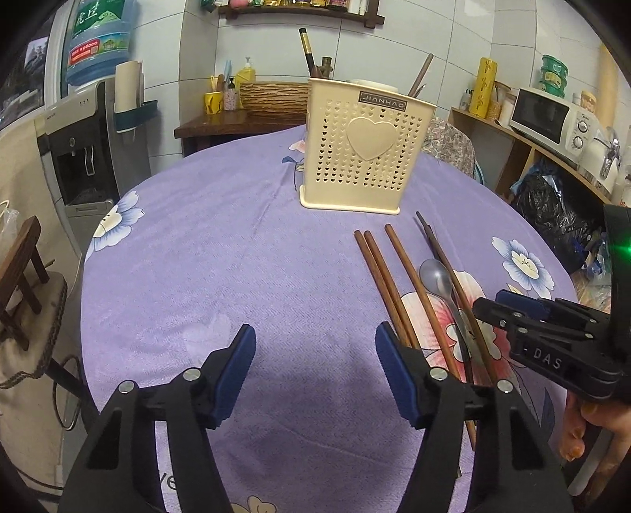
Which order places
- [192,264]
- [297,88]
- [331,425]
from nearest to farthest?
[331,425] → [192,264] → [297,88]

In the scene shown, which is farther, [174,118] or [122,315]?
[174,118]

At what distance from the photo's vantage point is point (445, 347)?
0.166 m

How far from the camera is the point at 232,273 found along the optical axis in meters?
0.199

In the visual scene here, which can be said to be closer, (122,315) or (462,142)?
(122,315)

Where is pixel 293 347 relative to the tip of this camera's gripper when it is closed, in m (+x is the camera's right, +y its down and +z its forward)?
(-0.015, 0.022, 0.027)

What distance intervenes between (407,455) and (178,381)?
0.135 metres

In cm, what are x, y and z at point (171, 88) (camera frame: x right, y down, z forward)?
(-51.8, -63.1, 57.9)

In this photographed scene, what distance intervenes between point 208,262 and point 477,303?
23.5 cm

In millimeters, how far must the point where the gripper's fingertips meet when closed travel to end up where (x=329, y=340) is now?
40

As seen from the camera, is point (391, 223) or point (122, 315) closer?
point (122, 315)

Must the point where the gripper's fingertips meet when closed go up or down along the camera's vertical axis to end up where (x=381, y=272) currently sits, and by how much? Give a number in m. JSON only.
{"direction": "up", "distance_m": 0.027}

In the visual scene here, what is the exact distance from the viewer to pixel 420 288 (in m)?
0.208

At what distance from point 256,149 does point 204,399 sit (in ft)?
1.512

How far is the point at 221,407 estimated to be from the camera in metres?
0.065

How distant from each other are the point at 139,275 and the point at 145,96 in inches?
35.05

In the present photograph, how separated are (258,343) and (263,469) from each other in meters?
0.085

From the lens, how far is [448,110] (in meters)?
1.019

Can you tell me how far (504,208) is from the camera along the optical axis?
41.8cm

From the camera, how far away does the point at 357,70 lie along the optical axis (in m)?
0.898

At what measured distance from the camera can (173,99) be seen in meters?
0.609

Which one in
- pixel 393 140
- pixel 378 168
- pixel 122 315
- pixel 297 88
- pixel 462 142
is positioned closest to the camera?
pixel 122 315

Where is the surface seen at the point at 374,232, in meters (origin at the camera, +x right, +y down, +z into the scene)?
(0.067, -0.037, 0.269)

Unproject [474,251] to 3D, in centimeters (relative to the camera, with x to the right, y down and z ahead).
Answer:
(20.9, -1.7, 27.1)

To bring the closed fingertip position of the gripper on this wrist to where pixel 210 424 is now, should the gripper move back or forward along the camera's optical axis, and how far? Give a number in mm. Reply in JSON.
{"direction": "back", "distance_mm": 72}

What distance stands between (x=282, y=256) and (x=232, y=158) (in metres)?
0.277

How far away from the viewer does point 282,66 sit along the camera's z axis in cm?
86.8
